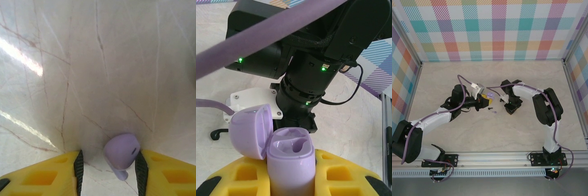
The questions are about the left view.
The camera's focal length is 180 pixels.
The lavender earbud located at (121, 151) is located 1.5 cm from the end effector's fingertips.
